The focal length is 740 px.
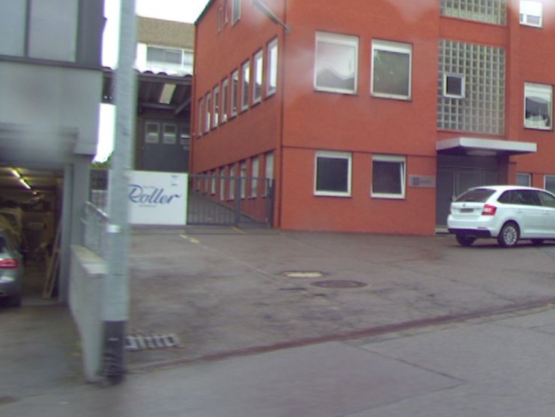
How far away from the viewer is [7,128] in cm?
1388

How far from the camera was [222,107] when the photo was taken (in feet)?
97.8

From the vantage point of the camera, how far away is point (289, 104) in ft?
68.4

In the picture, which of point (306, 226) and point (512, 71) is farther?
point (512, 71)

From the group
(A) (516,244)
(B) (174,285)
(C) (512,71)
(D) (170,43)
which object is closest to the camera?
(B) (174,285)

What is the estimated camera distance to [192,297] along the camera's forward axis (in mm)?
8536

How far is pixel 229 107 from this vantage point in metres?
28.2

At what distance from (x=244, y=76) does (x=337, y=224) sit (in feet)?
25.3

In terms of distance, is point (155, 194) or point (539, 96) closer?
point (155, 194)

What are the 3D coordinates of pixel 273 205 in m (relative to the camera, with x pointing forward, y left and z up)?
(21.31, 0.05, 0.09)

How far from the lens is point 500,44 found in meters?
22.9

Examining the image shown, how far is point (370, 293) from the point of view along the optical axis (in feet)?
28.5

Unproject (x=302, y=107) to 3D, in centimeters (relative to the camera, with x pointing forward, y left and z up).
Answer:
(2094, -75, 274)

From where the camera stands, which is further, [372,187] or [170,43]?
[170,43]

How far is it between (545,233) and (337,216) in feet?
20.3

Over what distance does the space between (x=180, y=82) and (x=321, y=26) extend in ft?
74.9

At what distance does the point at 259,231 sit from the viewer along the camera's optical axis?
61.6 feet

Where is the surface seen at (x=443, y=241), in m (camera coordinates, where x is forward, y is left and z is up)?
(17.91, -4.10, -0.80)

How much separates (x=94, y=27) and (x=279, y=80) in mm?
6041

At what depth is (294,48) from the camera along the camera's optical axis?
2089 centimetres

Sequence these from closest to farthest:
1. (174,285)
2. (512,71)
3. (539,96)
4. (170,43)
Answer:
(174,285) → (512,71) → (539,96) → (170,43)

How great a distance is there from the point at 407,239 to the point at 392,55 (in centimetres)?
878

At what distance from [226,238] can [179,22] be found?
3073 cm
